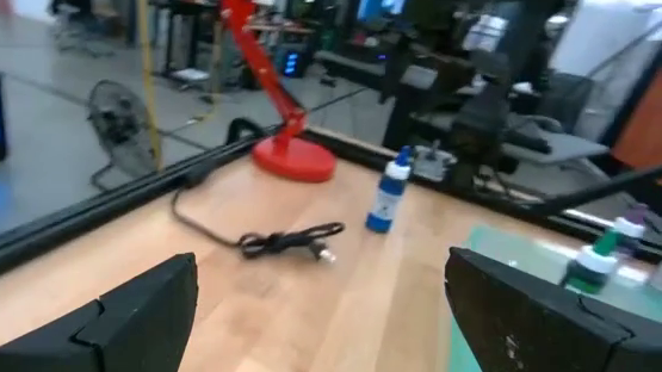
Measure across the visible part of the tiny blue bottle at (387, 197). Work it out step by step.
True size ~ 12.5 cm
Endpoints: (375, 232), (406, 146)
Size in pixels = sqrt((406 - 375)**2 + (232 - 146)**2) = 91 px
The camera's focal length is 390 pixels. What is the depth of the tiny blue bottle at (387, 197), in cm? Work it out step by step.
Depth = focal length * true size / size in pixels = 390 * 12.5 / 91 = 53.6 cm
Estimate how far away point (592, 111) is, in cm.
428.3
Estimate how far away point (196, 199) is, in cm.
52.3
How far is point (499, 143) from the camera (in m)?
0.679
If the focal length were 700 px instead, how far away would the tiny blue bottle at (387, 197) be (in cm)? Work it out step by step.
Depth = focal length * true size / size in pixels = 700 * 12.5 / 91 = 96.2 cm
